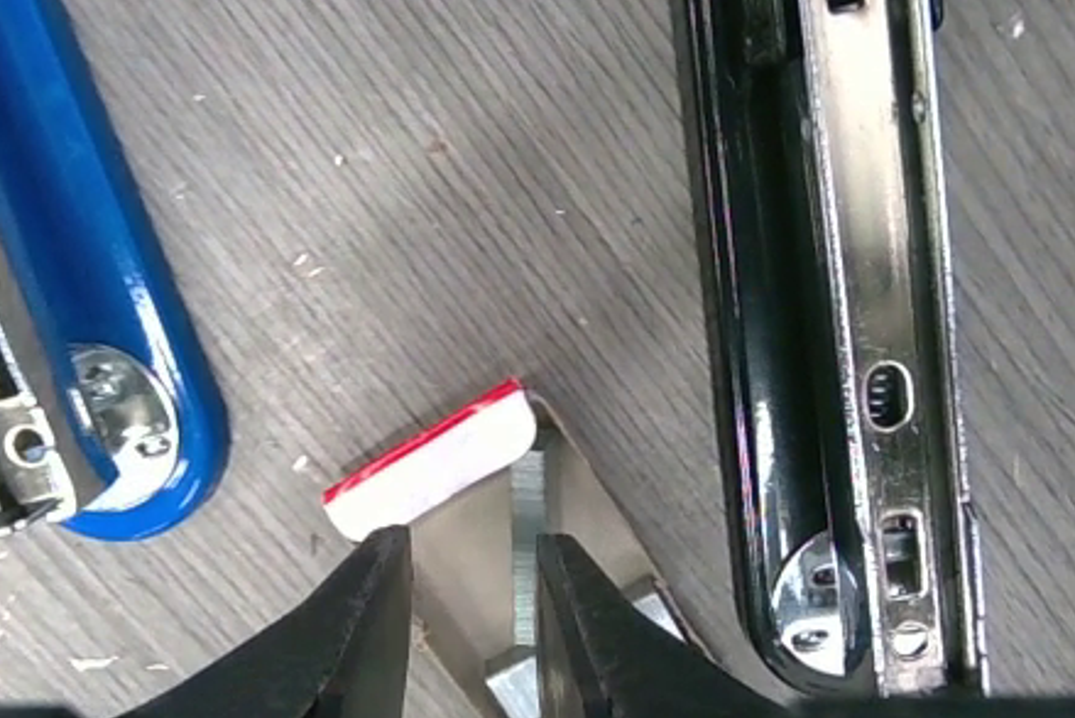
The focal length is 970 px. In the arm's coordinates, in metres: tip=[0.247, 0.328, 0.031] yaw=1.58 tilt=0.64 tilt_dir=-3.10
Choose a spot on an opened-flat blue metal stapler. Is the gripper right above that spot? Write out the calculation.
Opened-flat blue metal stapler: pixel (59, 376)
Going straight down, the gripper lands at: (473, 517)
Offset right in the picture ≈ -0.059 m
Offset up in the picture ≈ 0.029 m
Picture right, in the arm's axes = (cos(yaw), sin(yaw)) = (cos(1.58), sin(1.58)) = (-0.009, 1.000)
Picture up, in the arm's axes = (-sin(yaw), cos(yaw)) = (-1.000, -0.009)
Move = offset right × picture right + offset up × picture up = -0.059 × (-0.009, 1.000) + 0.029 × (-1.000, -0.009) = (-0.028, -0.059) m
New position = tip + move = (0.247, 0.328) + (-0.028, -0.059) = (0.219, 0.269) m
Distance to move = √((-0.028)² + (-0.059)²) = 0.065 m
Lined up (within 0.02 m)? 0.065 ≥ 0.02, so no
